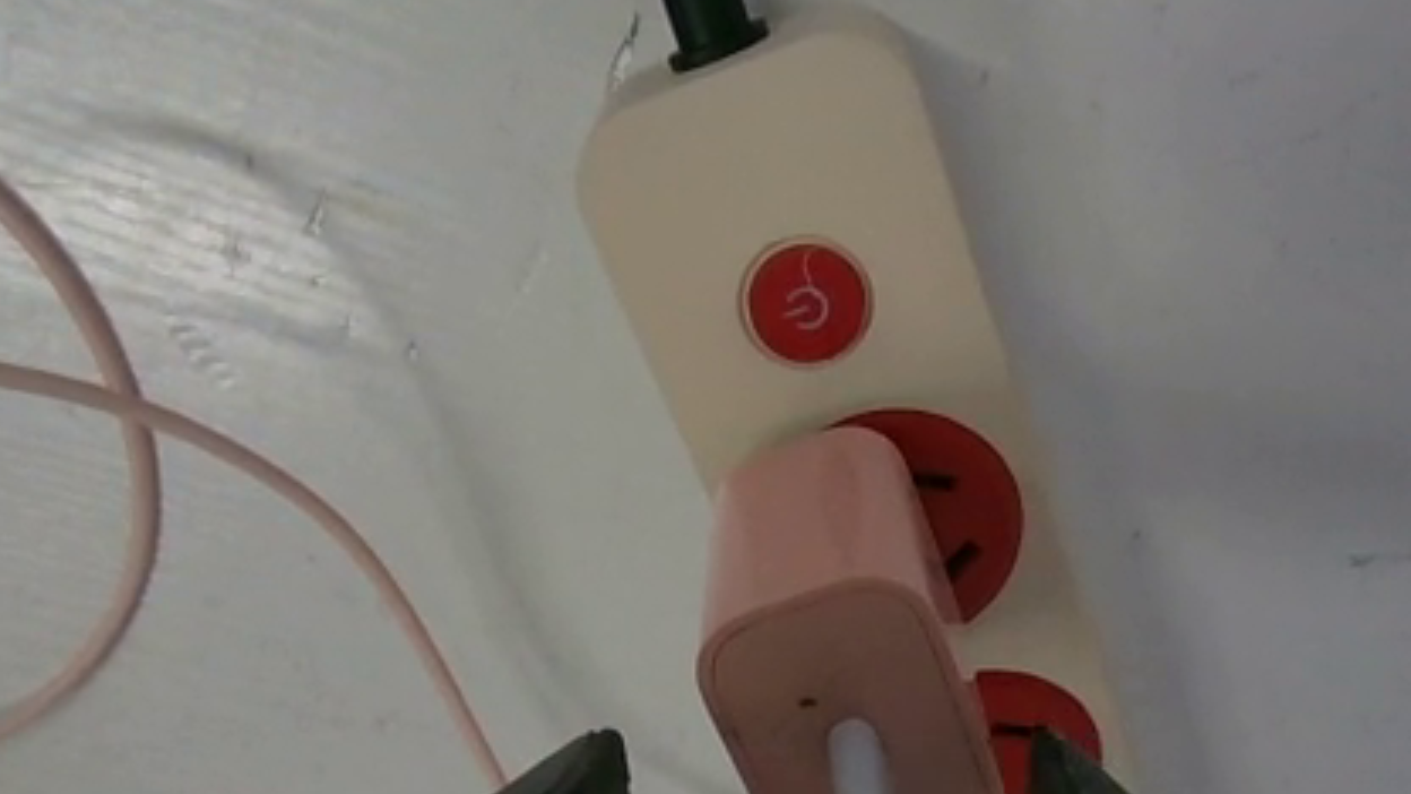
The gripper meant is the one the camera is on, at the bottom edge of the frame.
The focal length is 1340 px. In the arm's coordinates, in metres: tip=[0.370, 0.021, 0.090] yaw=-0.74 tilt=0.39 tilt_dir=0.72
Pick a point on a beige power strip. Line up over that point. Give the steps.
Beige power strip: pixel (768, 195)
Where the gripper would land: (820, 762)
Error right in the picture ~ -0.005 m
Error up in the picture ~ 0.053 m
Picture right, in the arm's axes = (cos(yaw), sin(yaw)) = (cos(-0.74), sin(-0.74)) = (0.738, -0.674)
Picture up, in the arm's axes = (-sin(yaw), cos(yaw)) = (0.674, 0.738)
Move = error right * picture right + error up * picture up = -0.005 * (0.738, -0.674) + 0.053 * (0.674, 0.738) = (0.032, 0.042) m
Target = tip + move = (0.370, 0.021) + (0.032, 0.042) = (0.402, 0.063) m
Distance to move = sqrt(0.032**2 + 0.042**2) = 0.053 m
Already lined up (within 0.02 m)? 0.053 >= 0.02, so no
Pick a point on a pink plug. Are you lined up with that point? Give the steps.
Pink plug: pixel (829, 602)
Where the gripper would land: (820, 762)
Error right in the picture ~ 0.002 m
Error up in the picture ~ 0.019 m
Picture right, in the arm's axes = (cos(yaw), sin(yaw)) = (cos(-0.74), sin(-0.74)) = (0.738, -0.674)
Picture up, in the arm's axes = (-sin(yaw), cos(yaw)) = (0.674, 0.738)
Move = error right * picture right + error up * picture up = 0.002 * (0.738, -0.674) + 0.019 * (0.674, 0.738) = (0.014, 0.013) m
Target = tip + move = (0.370, 0.021) + (0.014, 0.013) = (0.384, 0.034) m
Distance to move = sqrt(0.014**2 + 0.013**2) = 0.019 m
Lined up (within 0.02 m)? 0.019 < 0.02, so yes
